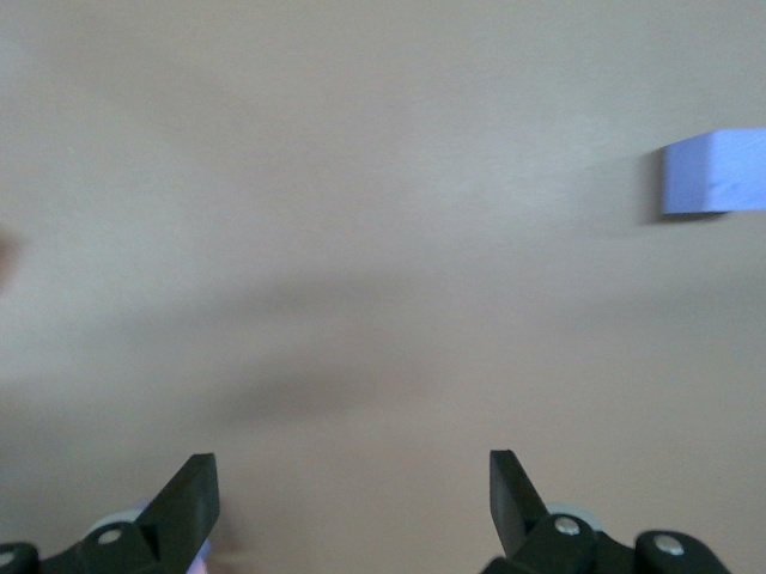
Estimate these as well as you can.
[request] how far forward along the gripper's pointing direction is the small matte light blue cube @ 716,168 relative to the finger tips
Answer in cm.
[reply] 19.0 cm in the pointing direction.
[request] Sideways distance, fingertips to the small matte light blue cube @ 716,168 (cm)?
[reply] Best guess: 25.8 cm to the right.
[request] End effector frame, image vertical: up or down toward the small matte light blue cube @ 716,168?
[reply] Go up.
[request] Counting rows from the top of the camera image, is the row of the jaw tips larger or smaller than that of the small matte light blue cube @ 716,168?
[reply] The row number is larger for the jaw tips.
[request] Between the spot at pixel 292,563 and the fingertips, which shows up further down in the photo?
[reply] The spot at pixel 292,563 is further down in the photo.
